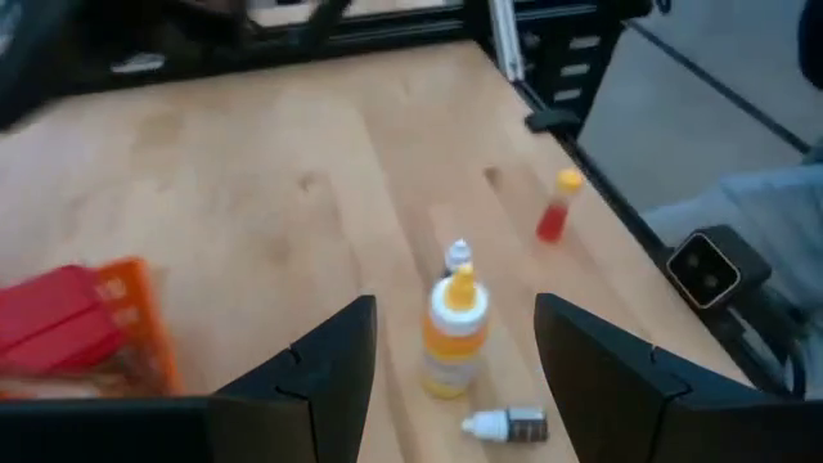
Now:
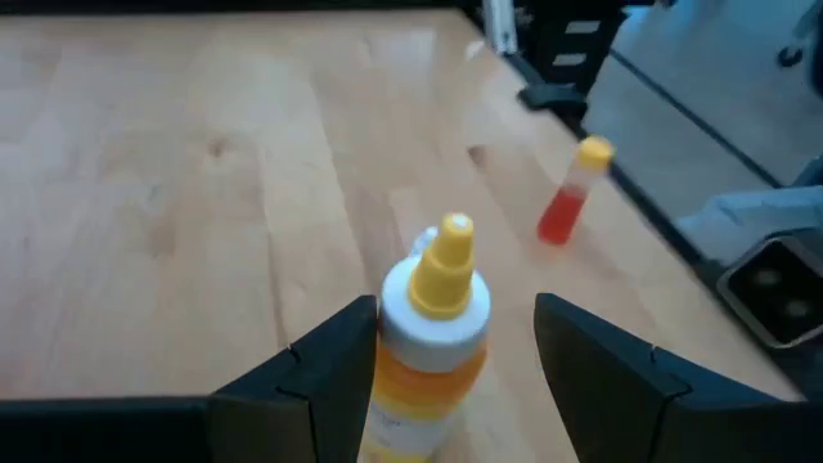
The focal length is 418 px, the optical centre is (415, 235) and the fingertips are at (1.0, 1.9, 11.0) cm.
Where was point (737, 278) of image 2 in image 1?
[675, 262]
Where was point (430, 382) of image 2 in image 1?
[459, 342]
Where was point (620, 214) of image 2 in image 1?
[601, 213]
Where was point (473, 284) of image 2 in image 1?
[477, 291]
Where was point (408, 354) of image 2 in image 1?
[444, 327]
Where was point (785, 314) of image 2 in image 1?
[704, 285]
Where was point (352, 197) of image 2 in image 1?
[403, 214]
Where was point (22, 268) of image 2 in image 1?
[195, 274]
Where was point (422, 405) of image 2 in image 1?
[457, 355]
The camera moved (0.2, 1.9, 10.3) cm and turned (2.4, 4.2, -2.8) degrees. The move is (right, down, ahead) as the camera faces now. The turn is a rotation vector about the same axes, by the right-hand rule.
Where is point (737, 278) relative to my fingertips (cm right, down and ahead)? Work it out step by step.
Match in image 1: (675, 262)
Lens distortion: small
Without the rotation = (675, 262) rotated by (-2.4, -4.2, 2.8) degrees = (633, 290)
Parallax in x = 633 - 737 = -104 px
Pixels from centre = 633 - 415 = 218 px
Depth = (focal length * move right - pixels from centre * move ahead) / parallax = (418 * 0.2 - 218 * 10.3) / (-104) = (83.6 - 2245.4) / (-104) = -2161.8 / (-104) = 20.8 cm
Right of the camera ~ 16.3 cm
Down from the camera ~ 2.2 cm
Offset = (right, down, depth) - fingertips = (16.3, 2.2, 20.8) - (1.0, 1.9, 11.0) = (15.3, 0.3, 9.8) cm
Between the fingers? no
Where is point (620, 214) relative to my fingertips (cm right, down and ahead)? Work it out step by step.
Match in image 1: (601, 213)
Lens distortion: small
Without the rotation = (601, 213) rotated by (-2.4, -4.2, 2.8) degrees = (566, 239)
Parallax in x = 566 - 620 = -54 px
Pixels from centre = 566 - 415 = 151 px
Depth = (focal length * move right - pixels from centre * move ahead) / parallax = (418 * 0.2 - 151 * 10.3) / (-54) = (83.6 - 1555.3) / (-54) = -1471.7 / (-54) = 27.3 cm
Right of the camera ~ 13.6 cm
Down from the camera ~ -1.4 cm
Offset = (right, down, depth) - fingertips = (13.6, -1.4, 27.3) - (1.0, 1.9, 11.0) = (12.6, -3.3, 16.3) cm
Between the fingers? no
